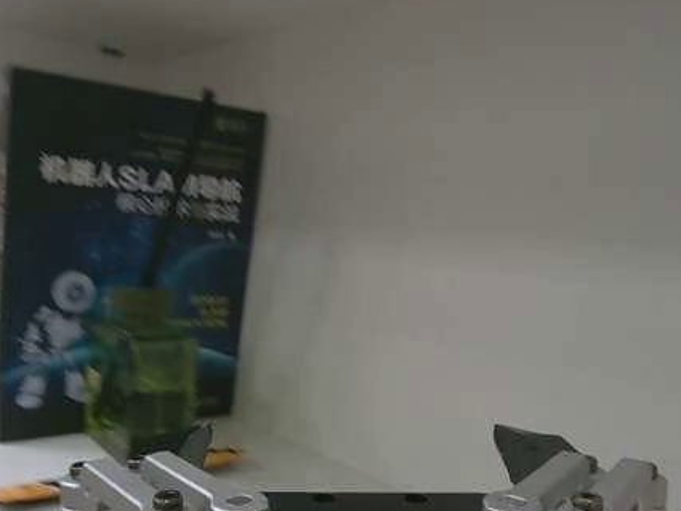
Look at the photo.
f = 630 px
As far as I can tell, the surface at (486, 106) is 14 inches from the camera.
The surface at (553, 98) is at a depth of 13 inches.
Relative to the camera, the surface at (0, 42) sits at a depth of 22 inches.
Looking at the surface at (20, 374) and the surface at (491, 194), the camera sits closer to the surface at (491, 194).
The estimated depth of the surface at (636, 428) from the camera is 12 inches.
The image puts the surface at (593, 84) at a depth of 13 inches.
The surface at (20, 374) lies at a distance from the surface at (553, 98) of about 15 inches.
